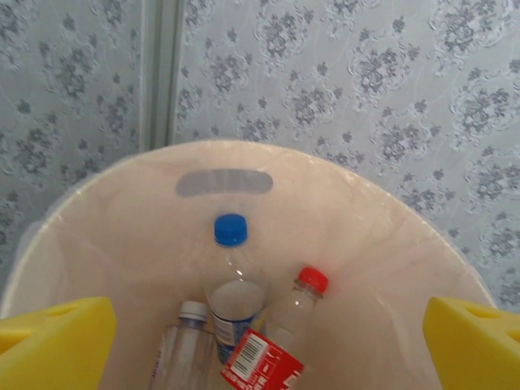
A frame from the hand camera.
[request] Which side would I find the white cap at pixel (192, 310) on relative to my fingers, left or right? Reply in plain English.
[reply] To center on the white cap at pixel (192, 310), the arm must translate left.
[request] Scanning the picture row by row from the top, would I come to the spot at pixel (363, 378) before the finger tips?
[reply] Nope.
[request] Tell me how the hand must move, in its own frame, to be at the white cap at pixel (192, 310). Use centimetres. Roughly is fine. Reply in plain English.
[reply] Measured from the fingertips in the gripper's frame, the white cap at pixel (192, 310) lies 8 centimetres left, 19 centimetres down and 19 centimetres forward.
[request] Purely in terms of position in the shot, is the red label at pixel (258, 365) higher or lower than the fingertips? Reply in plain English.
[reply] The red label at pixel (258, 365) is lower in the shot.
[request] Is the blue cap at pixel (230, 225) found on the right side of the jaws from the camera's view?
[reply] nope
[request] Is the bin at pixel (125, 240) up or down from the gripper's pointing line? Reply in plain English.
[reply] In gripper coordinates, pointing straight at the bin at pixel (125, 240) requires the gripper to move down.
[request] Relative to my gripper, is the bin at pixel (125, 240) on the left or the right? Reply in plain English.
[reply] To line up with the bin at pixel (125, 240), the gripper must shift left.
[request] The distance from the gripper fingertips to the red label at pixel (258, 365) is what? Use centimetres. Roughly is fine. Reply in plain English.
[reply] From the fingertips, the distance to the red label at pixel (258, 365) comes to 20 centimetres.
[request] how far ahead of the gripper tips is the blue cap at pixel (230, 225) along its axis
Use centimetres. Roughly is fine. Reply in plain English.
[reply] The gripper's remaining advance to be level with the blue cap at pixel (230, 225) is 18 centimetres.
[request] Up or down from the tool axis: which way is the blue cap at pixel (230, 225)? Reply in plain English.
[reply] For pointing at the blue cap at pixel (230, 225), the required vertical shift in the end effector's frame is down.
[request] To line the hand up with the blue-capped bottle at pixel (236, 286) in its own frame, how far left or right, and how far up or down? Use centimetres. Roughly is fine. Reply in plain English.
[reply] The sideways and vertical offset from the gripper's axis to the blue-capped bottle at pixel (236, 286) is 3 centimetres left and 17 centimetres down.
